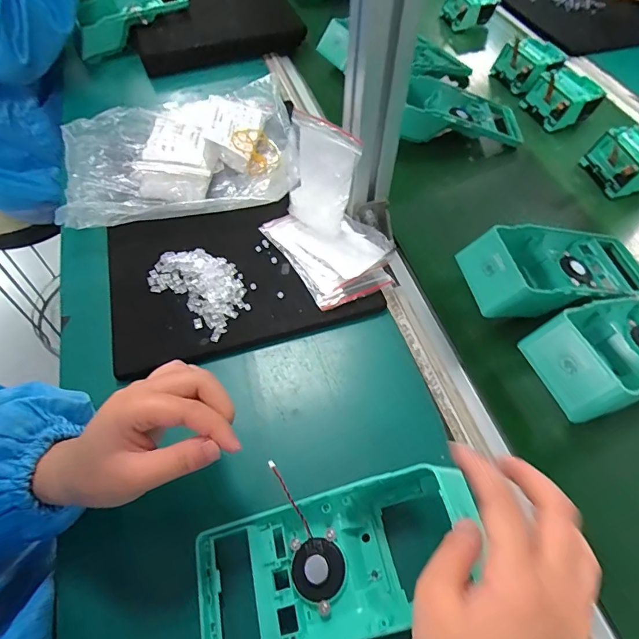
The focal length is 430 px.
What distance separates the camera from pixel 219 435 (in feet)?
0.794

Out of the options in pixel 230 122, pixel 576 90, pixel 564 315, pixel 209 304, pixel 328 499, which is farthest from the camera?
pixel 576 90

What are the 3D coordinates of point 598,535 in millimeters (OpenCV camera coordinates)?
(378, 292, 580)

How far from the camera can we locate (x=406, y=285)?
431mm

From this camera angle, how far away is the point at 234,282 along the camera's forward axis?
0.412m

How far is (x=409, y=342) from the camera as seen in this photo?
1.290ft

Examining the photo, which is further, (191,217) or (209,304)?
(191,217)

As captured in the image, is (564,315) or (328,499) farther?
(564,315)

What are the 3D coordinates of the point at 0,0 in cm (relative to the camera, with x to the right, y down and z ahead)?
(-36.3, -36.3, 48.9)

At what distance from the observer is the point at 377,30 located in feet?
1.033

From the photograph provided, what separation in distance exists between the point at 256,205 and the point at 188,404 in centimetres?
27.2

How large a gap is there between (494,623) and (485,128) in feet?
1.768

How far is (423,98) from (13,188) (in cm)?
71.6

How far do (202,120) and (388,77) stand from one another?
23.6cm

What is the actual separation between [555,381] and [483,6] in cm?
68.8

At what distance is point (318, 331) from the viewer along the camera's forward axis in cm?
39.0

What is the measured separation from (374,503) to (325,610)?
7.3cm

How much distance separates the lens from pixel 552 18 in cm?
74.0

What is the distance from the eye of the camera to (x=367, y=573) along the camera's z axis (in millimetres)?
281

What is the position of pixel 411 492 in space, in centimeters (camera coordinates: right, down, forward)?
(6.6, 12.4, 30.7)

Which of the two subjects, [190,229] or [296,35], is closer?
[190,229]

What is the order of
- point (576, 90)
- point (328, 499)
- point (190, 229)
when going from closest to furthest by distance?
point (328, 499) < point (190, 229) < point (576, 90)

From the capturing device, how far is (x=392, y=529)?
0.990 feet
